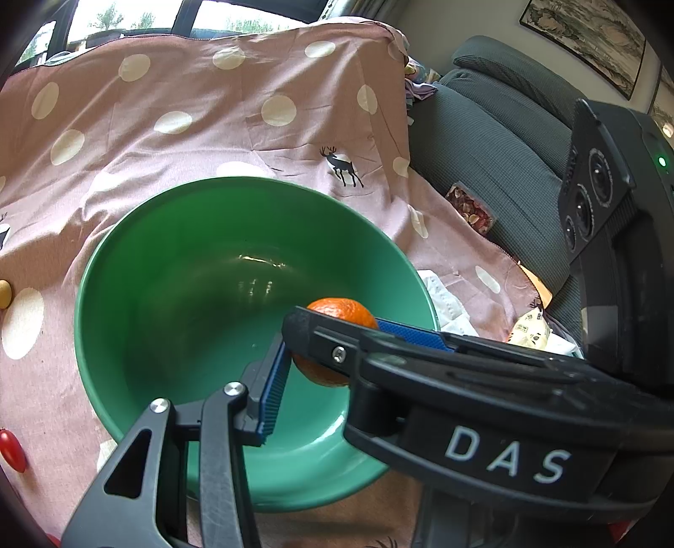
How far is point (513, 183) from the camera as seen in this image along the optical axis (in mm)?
482

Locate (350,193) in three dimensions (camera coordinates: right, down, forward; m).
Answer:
(0.021, -0.136, 0.409)

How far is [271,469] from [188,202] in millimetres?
173

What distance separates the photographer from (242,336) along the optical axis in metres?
0.175

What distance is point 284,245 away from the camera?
0.694 ft

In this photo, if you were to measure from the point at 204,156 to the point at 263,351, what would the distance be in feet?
0.990

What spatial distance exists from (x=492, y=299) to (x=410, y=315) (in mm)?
314

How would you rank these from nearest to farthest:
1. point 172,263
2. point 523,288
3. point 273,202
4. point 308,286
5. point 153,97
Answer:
1. point 172,263
2. point 273,202
3. point 308,286
4. point 153,97
5. point 523,288

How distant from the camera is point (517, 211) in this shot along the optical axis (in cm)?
46.9

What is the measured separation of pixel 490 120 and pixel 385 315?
713 millimetres

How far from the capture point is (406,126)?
0.517 meters

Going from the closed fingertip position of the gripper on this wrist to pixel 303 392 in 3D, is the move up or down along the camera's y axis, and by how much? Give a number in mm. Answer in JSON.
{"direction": "down", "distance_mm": 44}

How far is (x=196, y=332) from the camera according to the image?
0.159 m

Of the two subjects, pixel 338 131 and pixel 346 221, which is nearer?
pixel 346 221

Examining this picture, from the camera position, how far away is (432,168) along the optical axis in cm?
53.8

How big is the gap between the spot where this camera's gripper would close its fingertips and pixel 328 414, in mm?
61

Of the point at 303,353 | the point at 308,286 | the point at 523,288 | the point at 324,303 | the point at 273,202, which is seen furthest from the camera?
the point at 523,288

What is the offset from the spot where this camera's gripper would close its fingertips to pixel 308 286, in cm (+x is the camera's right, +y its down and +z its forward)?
(-2.5, -2.6, 8.8)

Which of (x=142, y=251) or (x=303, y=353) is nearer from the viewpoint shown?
(x=303, y=353)

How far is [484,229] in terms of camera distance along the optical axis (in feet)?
1.544

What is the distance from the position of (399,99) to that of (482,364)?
0.611 m

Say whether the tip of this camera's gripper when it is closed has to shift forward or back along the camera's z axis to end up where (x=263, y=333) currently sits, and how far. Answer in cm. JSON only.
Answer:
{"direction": "forward", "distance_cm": 5.3}

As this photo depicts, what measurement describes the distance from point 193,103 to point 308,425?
1.619ft

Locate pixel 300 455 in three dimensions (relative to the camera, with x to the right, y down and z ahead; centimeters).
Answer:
(-2.1, 9.9, 11.6)

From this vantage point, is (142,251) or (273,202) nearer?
(142,251)

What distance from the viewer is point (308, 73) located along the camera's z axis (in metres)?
0.393

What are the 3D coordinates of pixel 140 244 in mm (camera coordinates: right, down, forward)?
(-124, -20, 127)
